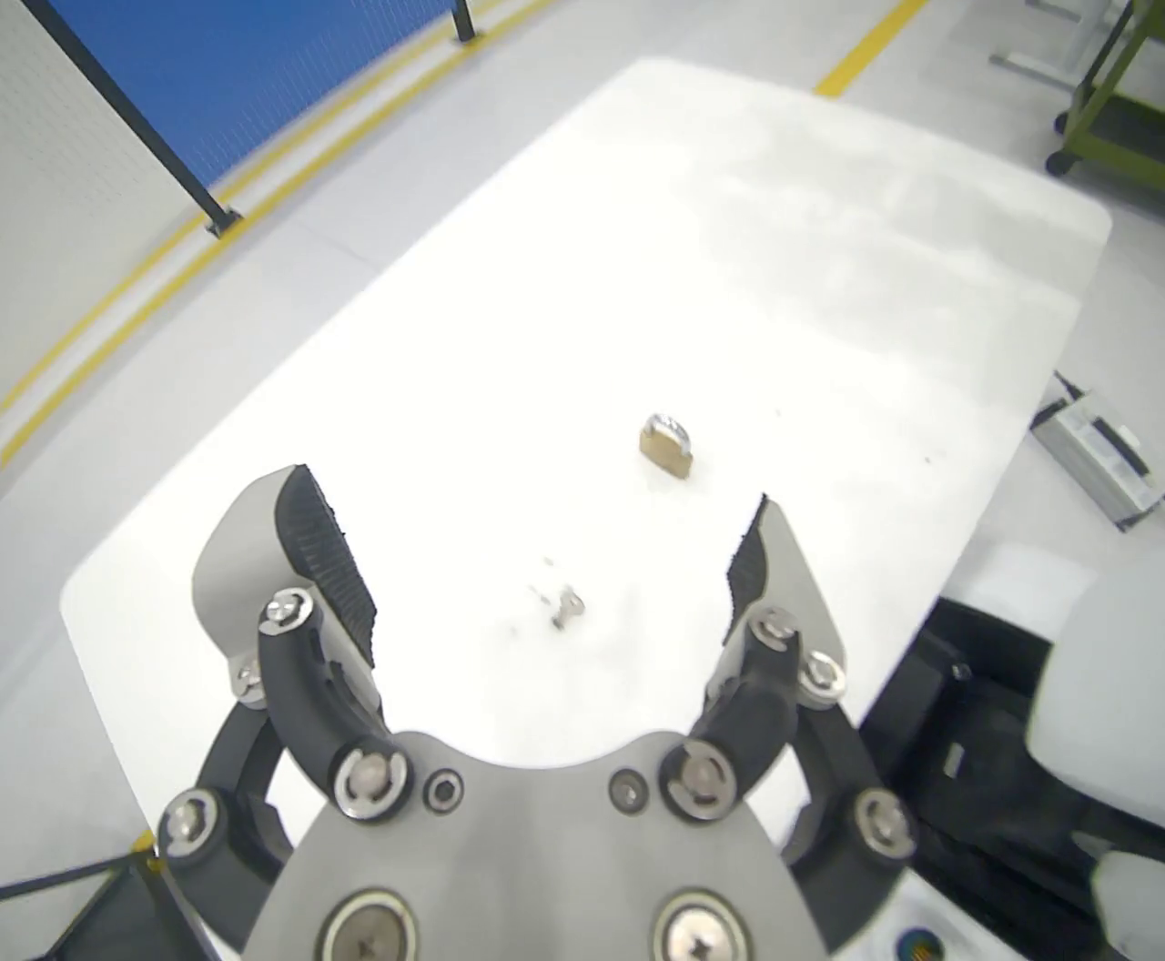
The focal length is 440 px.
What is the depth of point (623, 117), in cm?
52.3
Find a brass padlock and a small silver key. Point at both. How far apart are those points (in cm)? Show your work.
Brass padlock: pixel (665, 441), depth ≈ 31.8 cm
Small silver key: pixel (572, 605), depth ≈ 31.6 cm
Gap in the image plane ≈ 13.8 cm
Depth gap = 31.8 - 31.6 = 0.2 cm
Straight-line distance = √(gap in the image plane² + depth gap²) = √(13.8² + 0.2²) = 13.8 cm
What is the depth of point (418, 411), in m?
0.405
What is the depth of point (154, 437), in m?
1.258
